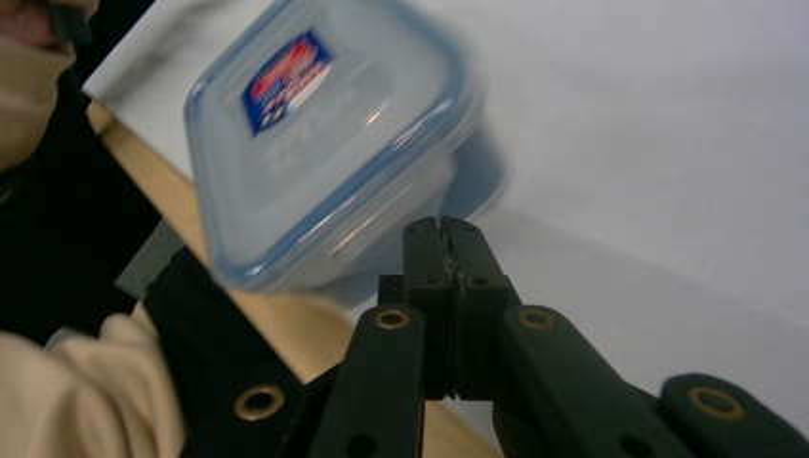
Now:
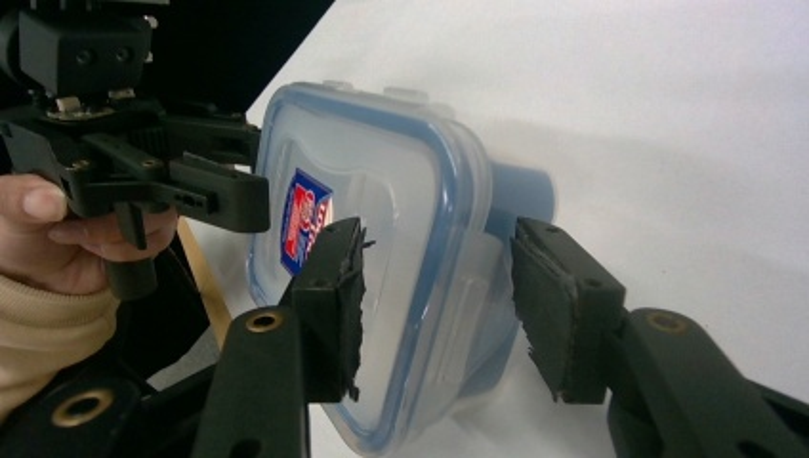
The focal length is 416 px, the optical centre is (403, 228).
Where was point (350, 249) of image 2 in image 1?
on the gripper
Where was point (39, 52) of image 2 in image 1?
out of view
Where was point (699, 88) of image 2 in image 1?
out of view
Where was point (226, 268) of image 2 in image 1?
[132, 112]
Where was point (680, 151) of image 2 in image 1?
out of view
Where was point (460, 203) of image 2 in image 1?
moved
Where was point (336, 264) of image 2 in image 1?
on the gripper
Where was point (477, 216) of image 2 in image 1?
moved
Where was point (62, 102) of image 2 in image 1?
out of view
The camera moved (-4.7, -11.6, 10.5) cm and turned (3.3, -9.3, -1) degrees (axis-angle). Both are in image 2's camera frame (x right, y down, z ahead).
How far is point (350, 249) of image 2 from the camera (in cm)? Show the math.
In image 1: it moves with the camera, so can't triangulate
Estimated depth ~ 8.5 cm
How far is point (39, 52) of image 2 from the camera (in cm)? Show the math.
In image 1: out of view, so can't triangulate
Estimated depth ~ 17.0 cm
